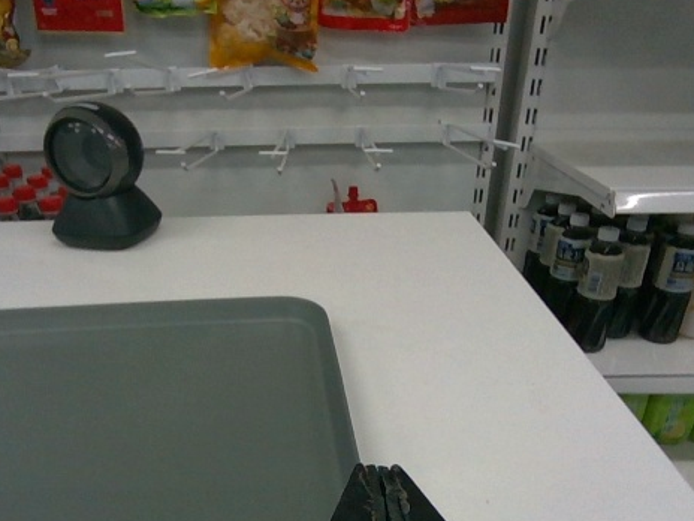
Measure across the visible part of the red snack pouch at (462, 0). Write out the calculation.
Real size ≈ 15.7 cm
Edge pixels: (413, 0), (507, 0)
Apparent size = 507 - 413 = 94 px
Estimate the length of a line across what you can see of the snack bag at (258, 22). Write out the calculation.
Real size ≈ 17.2 cm
Edge pixels: (212, 21), (316, 24)
Apparent size = sqrt((316 - 212)^2 + (24 - 21)^2) = 104 px
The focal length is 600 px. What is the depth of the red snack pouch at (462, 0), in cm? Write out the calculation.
Depth = focal length * real size / apparent size = 600 * 15.7 / 94 = 100.2 cm
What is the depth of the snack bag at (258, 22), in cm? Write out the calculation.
Depth = focal length * real size / apparent size = 600 * 17.2 / 104 = 99.2 cm
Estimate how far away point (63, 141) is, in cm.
59.2
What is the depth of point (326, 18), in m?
0.974
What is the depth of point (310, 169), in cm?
114.6
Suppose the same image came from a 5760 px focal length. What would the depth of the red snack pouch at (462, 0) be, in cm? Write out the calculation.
Depth = focal length * real size / apparent size = 5760 * 15.7 / 94 = 962.0 cm
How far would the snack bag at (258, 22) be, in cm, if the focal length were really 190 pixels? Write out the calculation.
Depth = focal length * real size / apparent size = 190 * 17.2 / 104 = 31.4 cm
